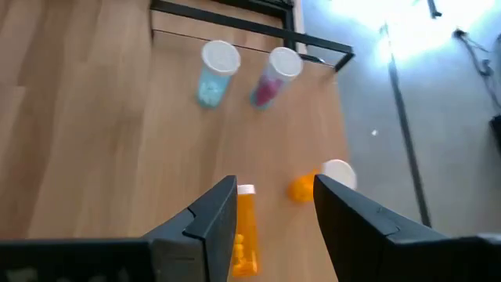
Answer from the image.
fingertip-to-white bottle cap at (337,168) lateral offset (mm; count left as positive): -45
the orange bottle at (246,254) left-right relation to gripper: left
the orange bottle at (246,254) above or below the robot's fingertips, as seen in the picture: below
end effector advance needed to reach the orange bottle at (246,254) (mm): 12
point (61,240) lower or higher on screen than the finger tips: lower
